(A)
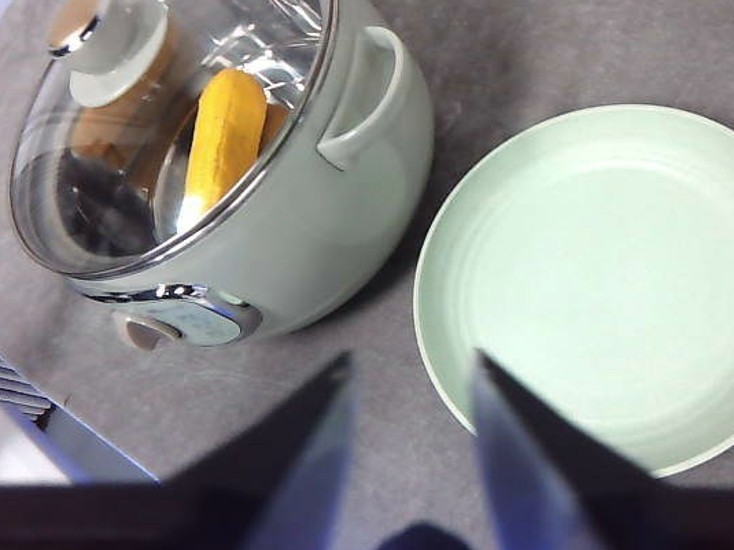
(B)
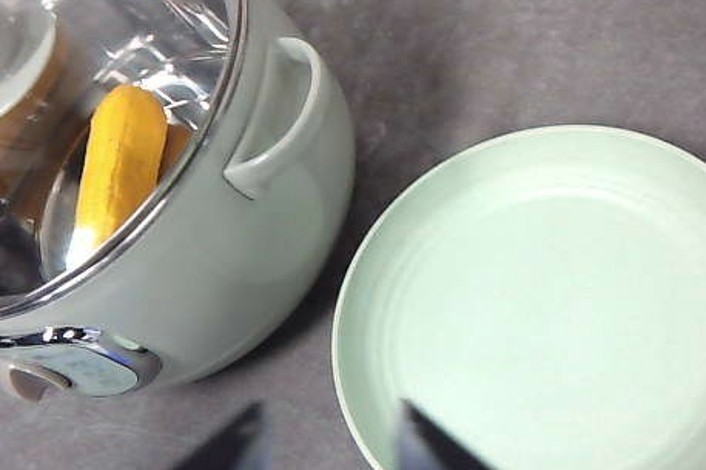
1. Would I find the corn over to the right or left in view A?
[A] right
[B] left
B
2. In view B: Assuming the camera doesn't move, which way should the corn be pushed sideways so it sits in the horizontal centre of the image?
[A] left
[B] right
B
